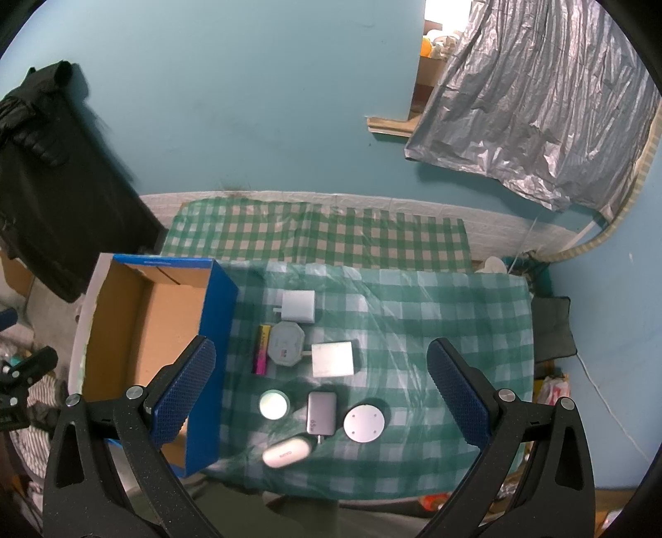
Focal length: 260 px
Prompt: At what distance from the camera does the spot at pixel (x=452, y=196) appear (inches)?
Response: 30.8 in, roughly.

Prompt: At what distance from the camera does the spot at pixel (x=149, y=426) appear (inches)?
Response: 2.2 in, roughly.

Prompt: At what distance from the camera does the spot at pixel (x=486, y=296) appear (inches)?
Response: 15.6 in, roughly.

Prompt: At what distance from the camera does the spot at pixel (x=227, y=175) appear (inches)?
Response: 32.8 in, roughly.

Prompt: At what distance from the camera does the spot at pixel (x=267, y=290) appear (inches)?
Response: 16.8 in, roughly.

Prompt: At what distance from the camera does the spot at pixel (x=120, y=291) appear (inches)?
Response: 14.2 in, roughly.

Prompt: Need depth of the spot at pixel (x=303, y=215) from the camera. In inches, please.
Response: 34.5 in.

